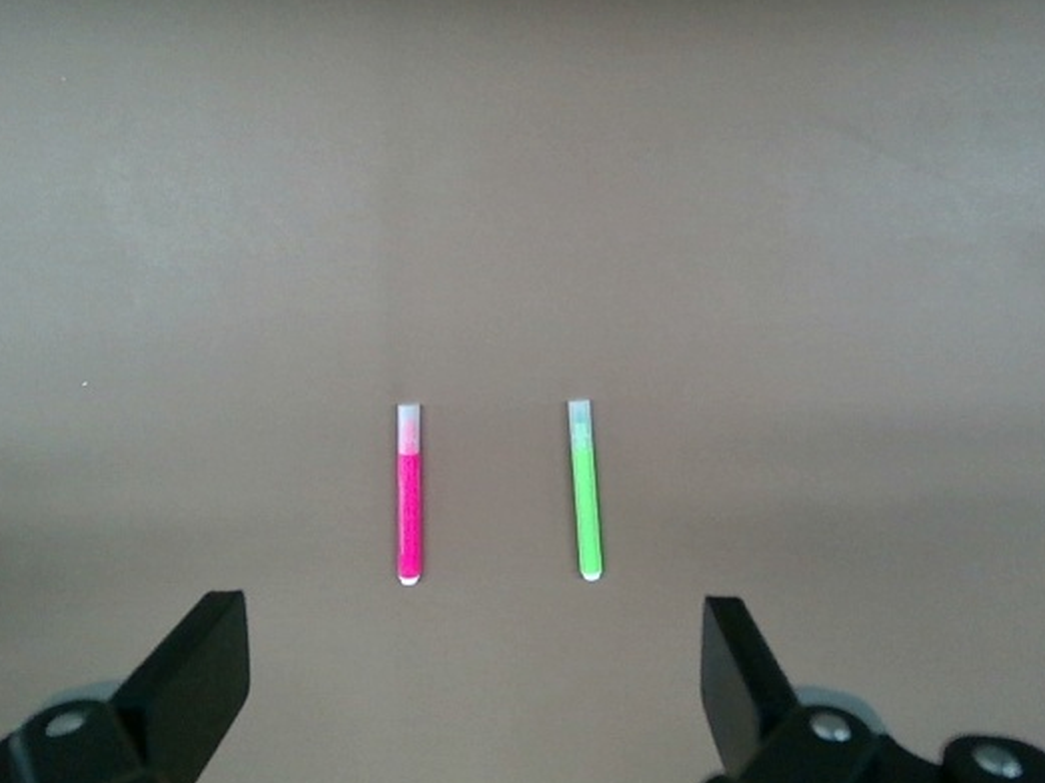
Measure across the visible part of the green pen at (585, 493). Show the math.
Real size ≈ 13.2 cm
Edge pixels: (578, 400), (592, 579)
Size in the image = √((592 − 578)² + (579 − 400)²) = 180 px
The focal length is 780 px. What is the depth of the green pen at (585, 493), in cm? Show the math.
Distance = focal length × real size / size in the image = 780 × 13.2 / 180 = 57.2 cm
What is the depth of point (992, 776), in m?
0.093
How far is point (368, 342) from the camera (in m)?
0.565
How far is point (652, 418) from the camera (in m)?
0.566
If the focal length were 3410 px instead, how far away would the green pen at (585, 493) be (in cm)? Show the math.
Distance = focal length × real size / size in the image = 3410 × 13.2 / 180 = 250.1 cm
